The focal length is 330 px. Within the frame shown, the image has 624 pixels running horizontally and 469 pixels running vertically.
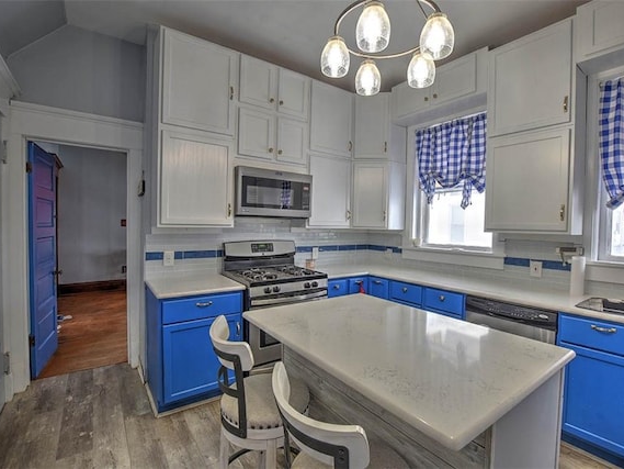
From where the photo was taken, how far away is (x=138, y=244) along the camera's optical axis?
9.61ft

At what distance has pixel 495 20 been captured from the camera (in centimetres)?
248

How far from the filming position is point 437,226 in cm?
349

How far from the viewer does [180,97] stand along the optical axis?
8.21ft

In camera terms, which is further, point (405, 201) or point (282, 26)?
point (405, 201)

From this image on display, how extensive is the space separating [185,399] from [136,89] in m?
2.60

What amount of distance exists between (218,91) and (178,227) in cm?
114

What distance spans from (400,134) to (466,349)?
9.12 feet

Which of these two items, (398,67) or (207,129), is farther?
(398,67)

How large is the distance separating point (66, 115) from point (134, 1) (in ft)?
3.38

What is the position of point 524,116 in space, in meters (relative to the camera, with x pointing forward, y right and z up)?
(2.41, 1.55, 0.85)

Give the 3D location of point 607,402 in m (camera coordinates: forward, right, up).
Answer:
(1.89, 1.67, -0.95)

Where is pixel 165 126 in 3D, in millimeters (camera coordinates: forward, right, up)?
(2452, -1090, 798)

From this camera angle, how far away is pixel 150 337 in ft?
8.34

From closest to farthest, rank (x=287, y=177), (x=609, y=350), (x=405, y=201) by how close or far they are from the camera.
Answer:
(x=609, y=350) → (x=287, y=177) → (x=405, y=201)

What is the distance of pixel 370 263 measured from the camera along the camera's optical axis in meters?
4.01

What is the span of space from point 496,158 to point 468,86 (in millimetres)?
674

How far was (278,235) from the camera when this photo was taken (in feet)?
11.2

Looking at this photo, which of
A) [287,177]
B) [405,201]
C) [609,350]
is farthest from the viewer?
[405,201]

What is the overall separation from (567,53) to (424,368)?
2406 mm

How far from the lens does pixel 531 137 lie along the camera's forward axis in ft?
7.84

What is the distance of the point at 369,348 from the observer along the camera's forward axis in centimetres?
123

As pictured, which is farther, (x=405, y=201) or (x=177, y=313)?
(x=405, y=201)
